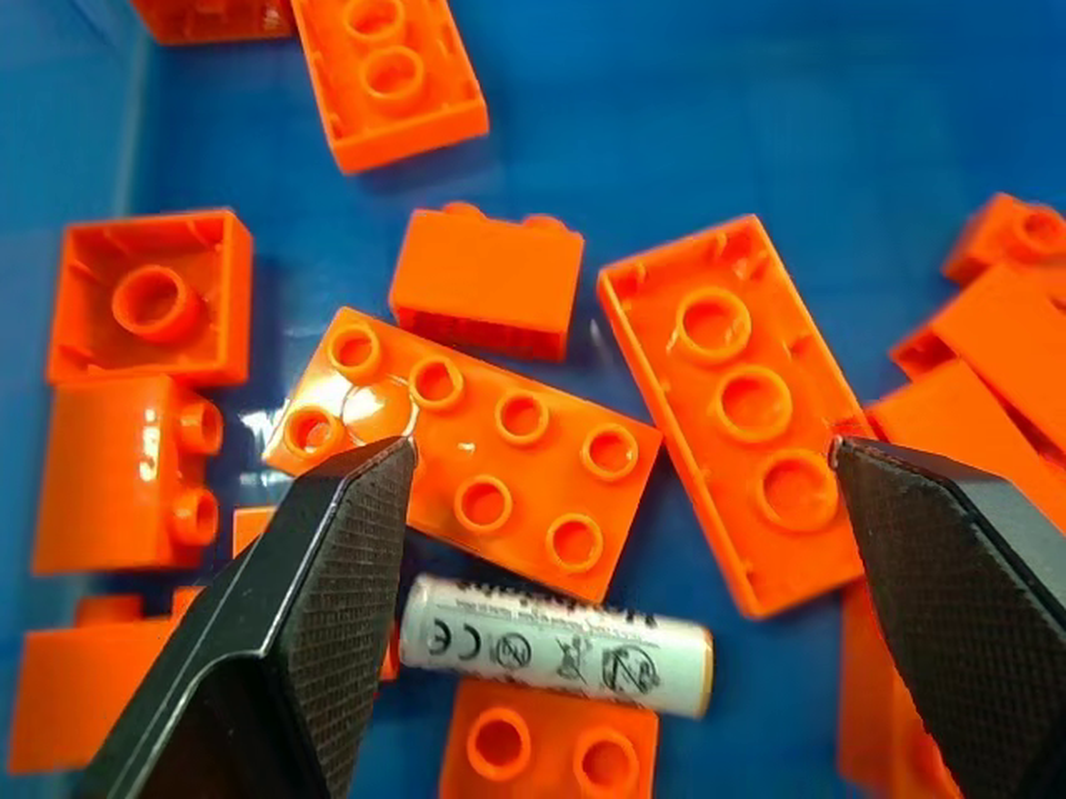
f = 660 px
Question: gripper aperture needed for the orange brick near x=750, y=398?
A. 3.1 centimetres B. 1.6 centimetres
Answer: A

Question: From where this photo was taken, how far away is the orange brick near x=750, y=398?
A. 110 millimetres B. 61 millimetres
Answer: A

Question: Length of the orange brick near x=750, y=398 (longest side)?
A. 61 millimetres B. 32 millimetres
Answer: A

